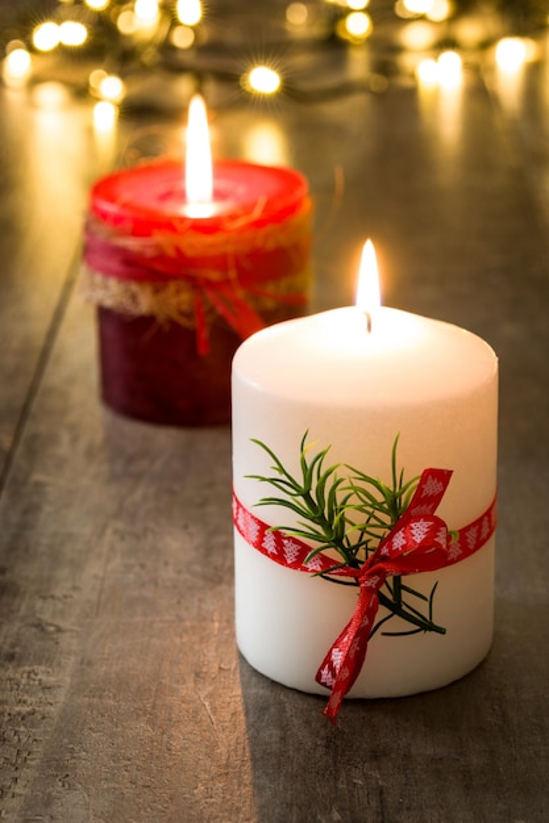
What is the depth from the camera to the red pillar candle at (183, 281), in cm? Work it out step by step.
Edges: (197, 97), (197, 427)
Actual span across the view ≈ 27.0 cm
Apparent span = 427 - 97 = 330 px
Focal length ≈ 1370 px
Depth = focal length · actual span / apparent span = 1370 · 27.0 / 330 = 112.1 cm
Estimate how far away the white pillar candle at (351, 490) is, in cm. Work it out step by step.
Edges: (358, 308), (358, 698)
Actual span across the view ≈ 22.0 cm
Apparent span = 698 - 308 = 390 px
Depth = focal length · actual span / apparent span = 1370 · 22.0 / 390 = 77.3 cm
